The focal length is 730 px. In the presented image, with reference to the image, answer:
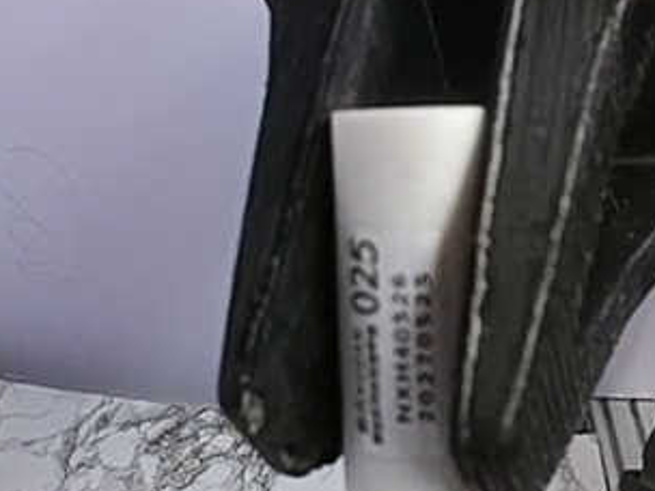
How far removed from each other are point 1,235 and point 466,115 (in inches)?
30.29

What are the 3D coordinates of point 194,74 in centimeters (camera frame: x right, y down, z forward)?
(-11.9, -15.1, 62.9)

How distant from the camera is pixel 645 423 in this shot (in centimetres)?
65.2

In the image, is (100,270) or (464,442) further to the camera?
(100,270)

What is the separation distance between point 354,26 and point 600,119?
26 millimetres

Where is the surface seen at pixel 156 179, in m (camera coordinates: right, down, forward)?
(-0.163, -0.061, 0.677)

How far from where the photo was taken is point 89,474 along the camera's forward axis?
0.611 metres

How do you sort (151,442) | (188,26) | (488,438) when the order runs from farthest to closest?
(151,442) → (188,26) → (488,438)

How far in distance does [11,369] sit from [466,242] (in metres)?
0.858

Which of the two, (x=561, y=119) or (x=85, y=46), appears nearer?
(x=561, y=119)

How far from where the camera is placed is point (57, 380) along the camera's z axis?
0.799 m

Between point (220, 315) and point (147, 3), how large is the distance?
30.8cm

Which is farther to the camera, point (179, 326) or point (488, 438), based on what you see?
point (179, 326)

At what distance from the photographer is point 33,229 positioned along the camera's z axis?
0.724m

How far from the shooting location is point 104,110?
658 mm

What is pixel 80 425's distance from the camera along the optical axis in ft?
2.226

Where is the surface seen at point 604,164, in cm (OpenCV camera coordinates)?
(2.4, -0.7, 5.9)

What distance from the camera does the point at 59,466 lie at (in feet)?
2.045

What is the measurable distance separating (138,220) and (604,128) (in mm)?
671

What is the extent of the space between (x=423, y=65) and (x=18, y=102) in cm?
68.5

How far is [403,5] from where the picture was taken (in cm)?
7.5

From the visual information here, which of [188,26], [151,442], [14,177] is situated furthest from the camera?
[14,177]

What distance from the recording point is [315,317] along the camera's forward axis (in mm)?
64
